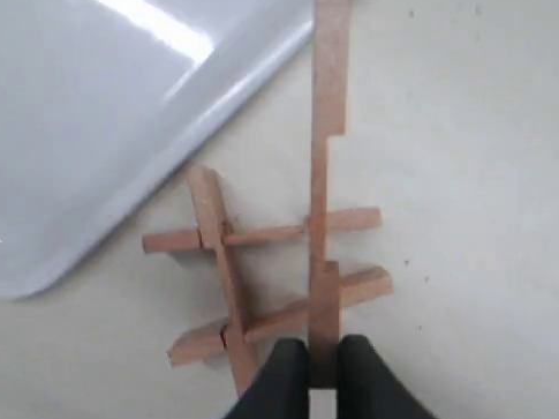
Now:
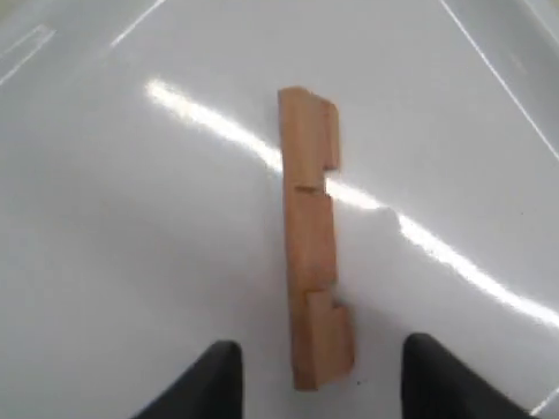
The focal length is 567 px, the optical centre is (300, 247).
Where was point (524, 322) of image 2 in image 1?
out of view
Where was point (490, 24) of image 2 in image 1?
out of view
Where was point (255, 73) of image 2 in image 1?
out of view
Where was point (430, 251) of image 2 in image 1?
out of view
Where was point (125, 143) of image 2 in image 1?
out of view
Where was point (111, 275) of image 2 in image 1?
out of view
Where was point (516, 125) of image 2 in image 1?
out of view
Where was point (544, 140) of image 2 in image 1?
out of view
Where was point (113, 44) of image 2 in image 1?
out of view
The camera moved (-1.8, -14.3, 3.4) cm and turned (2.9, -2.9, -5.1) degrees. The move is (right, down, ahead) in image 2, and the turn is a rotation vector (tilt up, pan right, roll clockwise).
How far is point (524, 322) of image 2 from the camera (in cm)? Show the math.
Same point in image 1: out of view, so can't triangulate
Depth by eye ≈ 16.6 cm
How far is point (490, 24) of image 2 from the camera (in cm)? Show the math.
Same point in image 1: out of view, so can't triangulate
Depth by eye ≈ 16.4 cm
